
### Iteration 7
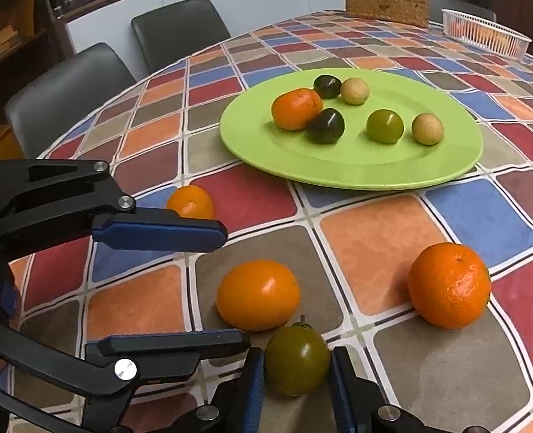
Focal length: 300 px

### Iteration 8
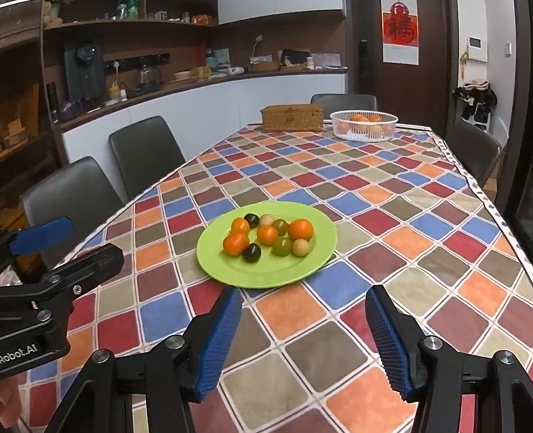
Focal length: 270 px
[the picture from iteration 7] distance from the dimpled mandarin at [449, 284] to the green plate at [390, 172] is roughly 9.3 cm
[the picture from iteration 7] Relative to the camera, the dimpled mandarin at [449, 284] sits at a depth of 10.4 cm.
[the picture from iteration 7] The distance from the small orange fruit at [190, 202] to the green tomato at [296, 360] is 10.8 cm.
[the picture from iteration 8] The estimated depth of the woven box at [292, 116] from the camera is 104.3 cm.
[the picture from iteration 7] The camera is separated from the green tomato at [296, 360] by 9.7 cm.
